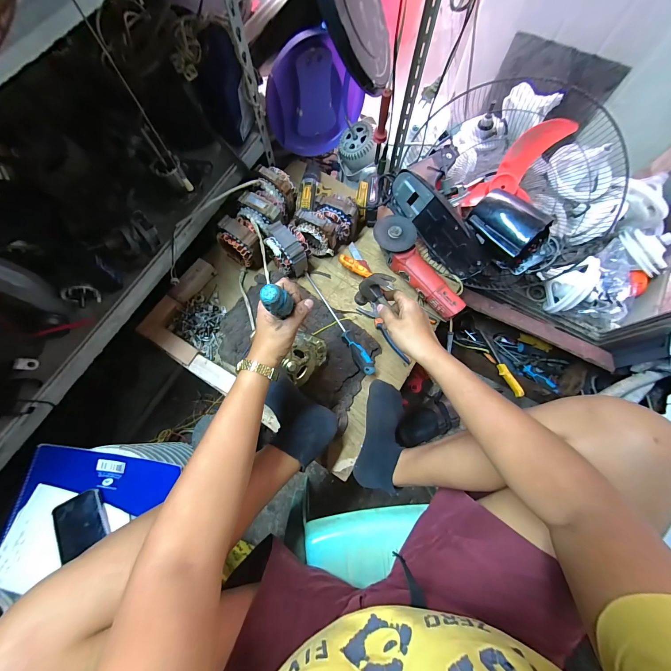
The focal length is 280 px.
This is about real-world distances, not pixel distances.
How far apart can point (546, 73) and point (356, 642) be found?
115.1cm

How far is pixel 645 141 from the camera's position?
32.09 inches

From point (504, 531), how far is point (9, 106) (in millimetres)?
1059

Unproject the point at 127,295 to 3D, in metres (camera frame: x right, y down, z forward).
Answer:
(-0.464, -0.089, 0.635)

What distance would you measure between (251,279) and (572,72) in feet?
3.00

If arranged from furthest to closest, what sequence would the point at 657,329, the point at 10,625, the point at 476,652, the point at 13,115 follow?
the point at 657,329 → the point at 13,115 → the point at 10,625 → the point at 476,652

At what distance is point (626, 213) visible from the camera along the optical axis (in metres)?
0.74

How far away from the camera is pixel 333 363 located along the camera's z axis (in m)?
0.65

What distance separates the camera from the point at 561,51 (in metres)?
0.67

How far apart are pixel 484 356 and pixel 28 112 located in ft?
4.10

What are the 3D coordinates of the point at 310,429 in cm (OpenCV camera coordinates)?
(-4.4, 16.3, 49.2)

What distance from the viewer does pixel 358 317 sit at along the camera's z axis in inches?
27.63

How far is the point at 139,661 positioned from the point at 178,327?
59.4 centimetres

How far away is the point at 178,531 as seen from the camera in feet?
0.87

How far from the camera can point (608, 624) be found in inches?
7.50

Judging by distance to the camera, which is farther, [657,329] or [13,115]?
[657,329]

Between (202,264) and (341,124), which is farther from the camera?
(341,124)

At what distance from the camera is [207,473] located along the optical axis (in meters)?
0.30

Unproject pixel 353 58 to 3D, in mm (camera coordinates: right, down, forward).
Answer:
(37, -560, 575)

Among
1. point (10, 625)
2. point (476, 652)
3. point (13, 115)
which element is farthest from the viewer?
point (13, 115)

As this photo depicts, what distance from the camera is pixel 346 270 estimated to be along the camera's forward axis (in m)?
0.73

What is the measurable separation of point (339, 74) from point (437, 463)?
36.04 inches

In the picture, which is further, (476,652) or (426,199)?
(426,199)
